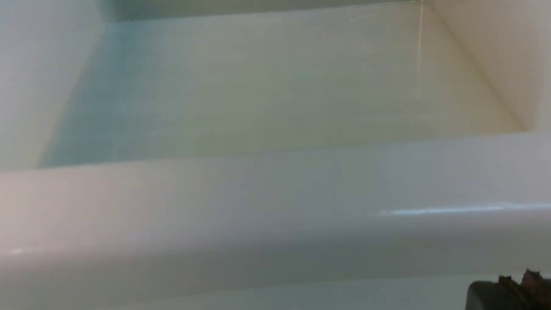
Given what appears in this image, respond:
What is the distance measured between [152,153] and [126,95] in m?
0.091

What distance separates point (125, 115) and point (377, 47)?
23.0 cm

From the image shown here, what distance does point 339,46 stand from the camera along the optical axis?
0.515 meters

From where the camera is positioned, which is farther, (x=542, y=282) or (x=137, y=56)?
(x=137, y=56)

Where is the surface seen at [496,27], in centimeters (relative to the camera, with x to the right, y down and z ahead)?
(16.6, -9.6, 41.4)

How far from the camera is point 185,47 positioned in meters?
0.540

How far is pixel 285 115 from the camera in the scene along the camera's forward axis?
1.415 ft

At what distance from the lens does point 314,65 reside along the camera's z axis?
49.0 cm

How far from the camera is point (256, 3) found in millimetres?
581

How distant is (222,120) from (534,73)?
0.226m

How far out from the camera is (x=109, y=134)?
16.94 inches

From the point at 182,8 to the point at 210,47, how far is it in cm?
7.7

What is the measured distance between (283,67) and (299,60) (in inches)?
0.71

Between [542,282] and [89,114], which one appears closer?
[542,282]

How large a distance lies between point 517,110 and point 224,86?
0.768 ft

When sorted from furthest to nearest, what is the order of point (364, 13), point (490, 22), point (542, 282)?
point (364, 13) > point (490, 22) > point (542, 282)

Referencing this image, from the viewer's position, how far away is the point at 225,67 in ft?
1.646

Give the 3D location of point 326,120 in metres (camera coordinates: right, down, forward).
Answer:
(0.039, -0.026, 0.420)

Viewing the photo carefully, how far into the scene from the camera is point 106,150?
0.415m

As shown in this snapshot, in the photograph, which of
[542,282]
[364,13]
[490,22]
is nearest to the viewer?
[542,282]

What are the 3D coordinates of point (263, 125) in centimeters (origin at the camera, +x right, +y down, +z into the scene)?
(-0.9, -2.2, 42.3)

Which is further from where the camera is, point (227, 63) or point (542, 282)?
point (227, 63)

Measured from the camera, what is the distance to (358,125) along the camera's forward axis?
41.2 cm
